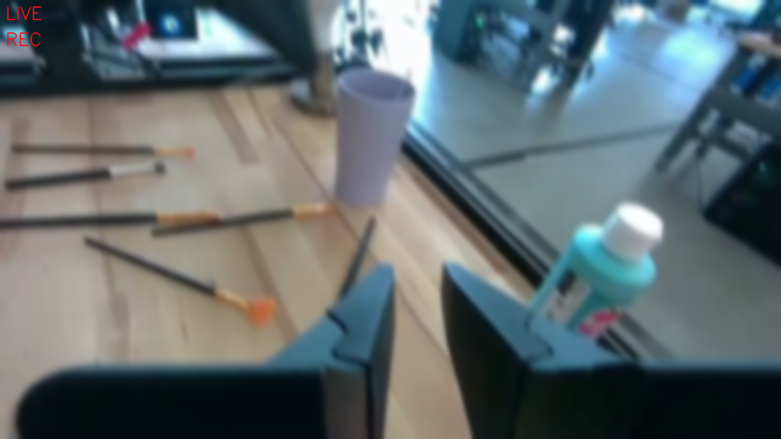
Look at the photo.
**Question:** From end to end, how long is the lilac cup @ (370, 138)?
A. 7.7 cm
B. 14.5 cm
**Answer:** B

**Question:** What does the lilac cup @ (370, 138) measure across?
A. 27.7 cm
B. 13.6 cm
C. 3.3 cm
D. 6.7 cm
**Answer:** D

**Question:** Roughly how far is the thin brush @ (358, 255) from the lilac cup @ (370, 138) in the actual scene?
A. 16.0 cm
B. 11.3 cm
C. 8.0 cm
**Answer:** B

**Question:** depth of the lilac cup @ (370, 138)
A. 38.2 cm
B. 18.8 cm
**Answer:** A

